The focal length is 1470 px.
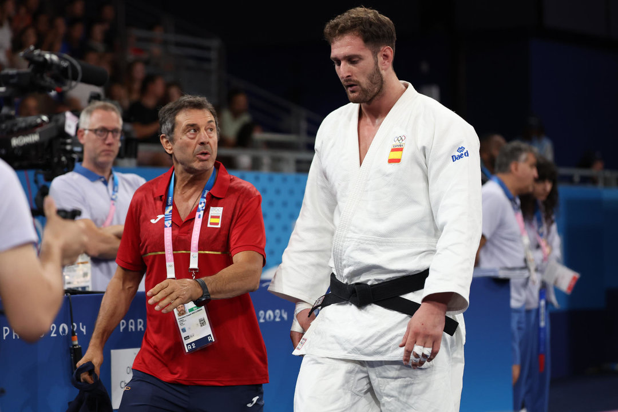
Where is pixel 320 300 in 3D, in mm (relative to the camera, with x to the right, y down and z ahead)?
(43, 343, 5355)

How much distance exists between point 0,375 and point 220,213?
1.07m

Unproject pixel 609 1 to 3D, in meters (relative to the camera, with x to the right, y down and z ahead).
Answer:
(4.75, -3.23, 23.17)

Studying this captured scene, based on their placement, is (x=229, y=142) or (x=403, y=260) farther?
(x=229, y=142)

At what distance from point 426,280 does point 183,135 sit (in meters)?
1.58

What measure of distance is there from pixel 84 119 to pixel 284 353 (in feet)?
6.28

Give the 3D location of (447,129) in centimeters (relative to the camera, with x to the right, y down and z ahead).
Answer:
(46, -25, 484)

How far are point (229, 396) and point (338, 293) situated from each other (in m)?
0.61

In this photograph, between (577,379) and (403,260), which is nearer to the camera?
(403,260)

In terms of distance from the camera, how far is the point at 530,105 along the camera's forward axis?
23.7 m

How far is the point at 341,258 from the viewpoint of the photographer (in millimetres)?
5055

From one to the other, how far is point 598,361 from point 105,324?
534 inches

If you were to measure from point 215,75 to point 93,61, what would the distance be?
5.13m

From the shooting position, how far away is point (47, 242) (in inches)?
123

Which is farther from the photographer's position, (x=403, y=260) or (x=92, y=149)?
(x=92, y=149)

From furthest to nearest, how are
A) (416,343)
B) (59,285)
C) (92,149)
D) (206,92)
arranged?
(206,92), (92,149), (416,343), (59,285)

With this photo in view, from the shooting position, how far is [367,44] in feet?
16.3

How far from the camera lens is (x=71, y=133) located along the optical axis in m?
7.63

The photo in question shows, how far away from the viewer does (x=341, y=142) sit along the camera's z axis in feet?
17.2

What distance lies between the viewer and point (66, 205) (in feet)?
24.8

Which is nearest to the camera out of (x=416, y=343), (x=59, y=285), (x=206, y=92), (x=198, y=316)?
(x=59, y=285)

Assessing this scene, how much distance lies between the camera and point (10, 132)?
7.35 metres

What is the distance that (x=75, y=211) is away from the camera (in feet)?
18.5
